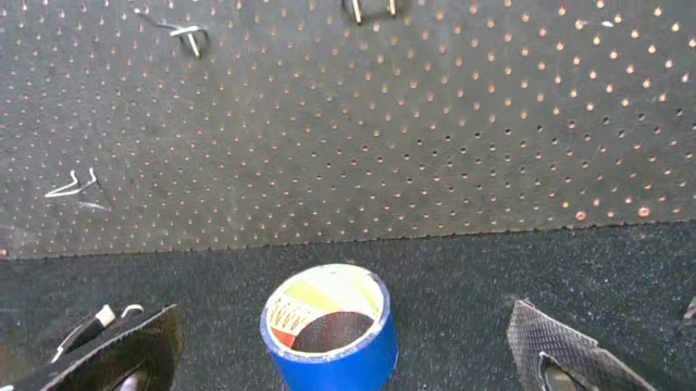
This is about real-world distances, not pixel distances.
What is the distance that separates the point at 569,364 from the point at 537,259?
0.27 meters

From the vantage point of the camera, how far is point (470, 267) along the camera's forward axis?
0.32 meters

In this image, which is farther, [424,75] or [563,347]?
[424,75]

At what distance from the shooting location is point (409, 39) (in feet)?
0.95

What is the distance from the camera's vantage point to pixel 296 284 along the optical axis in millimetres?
271

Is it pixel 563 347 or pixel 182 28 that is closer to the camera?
pixel 563 347

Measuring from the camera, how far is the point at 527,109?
298mm

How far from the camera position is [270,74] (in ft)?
1.07

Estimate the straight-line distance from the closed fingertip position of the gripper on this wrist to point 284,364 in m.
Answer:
0.15

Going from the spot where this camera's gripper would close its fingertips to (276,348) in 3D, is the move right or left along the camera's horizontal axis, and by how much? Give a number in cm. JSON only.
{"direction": "left", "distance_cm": 4.4}

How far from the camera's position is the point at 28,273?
1.531 ft

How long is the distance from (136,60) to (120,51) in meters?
0.02

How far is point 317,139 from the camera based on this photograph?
34.6 cm

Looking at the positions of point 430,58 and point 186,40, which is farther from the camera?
point 186,40

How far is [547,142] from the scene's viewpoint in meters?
0.31

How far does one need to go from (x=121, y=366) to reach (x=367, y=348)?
0.542ft

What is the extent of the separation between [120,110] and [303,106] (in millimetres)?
203

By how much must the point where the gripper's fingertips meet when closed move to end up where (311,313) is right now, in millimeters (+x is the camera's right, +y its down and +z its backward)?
(-29, 63, -193)

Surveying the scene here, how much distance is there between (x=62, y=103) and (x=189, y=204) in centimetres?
16.9

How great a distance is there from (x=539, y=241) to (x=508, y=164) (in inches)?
3.18

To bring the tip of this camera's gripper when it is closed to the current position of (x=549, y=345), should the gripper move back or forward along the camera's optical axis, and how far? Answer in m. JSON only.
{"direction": "back", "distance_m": 0.020}

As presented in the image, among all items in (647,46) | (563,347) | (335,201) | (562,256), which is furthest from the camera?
(335,201)

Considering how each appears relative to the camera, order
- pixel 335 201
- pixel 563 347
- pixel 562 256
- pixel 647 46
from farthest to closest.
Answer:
pixel 335 201 → pixel 562 256 → pixel 647 46 → pixel 563 347

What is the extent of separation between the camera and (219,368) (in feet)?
0.92

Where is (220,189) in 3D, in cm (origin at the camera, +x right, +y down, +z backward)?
(-13.9, -1.1, -39.4)

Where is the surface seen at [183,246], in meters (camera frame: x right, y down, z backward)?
(-0.202, 0.058, -0.440)

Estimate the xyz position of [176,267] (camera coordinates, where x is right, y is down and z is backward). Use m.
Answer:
(-0.197, 0.080, -0.412)
